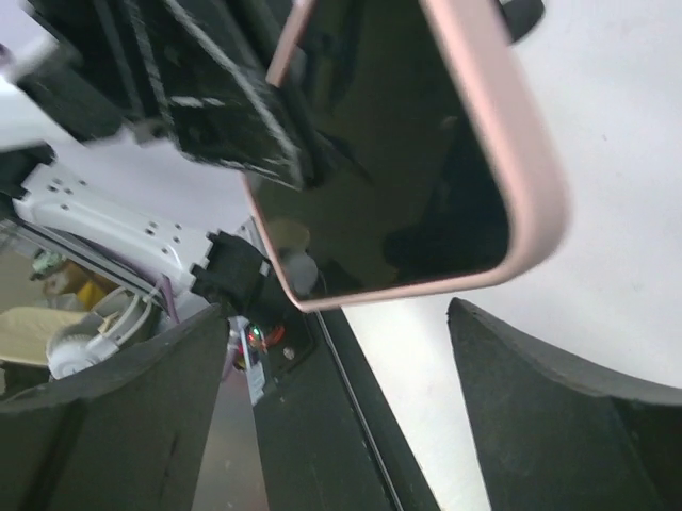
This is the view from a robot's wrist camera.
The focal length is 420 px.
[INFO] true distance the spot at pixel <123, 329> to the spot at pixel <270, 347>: 16.1 inches
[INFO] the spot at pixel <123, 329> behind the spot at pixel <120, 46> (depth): 24.9 inches
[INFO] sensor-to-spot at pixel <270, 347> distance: 22.0 inches
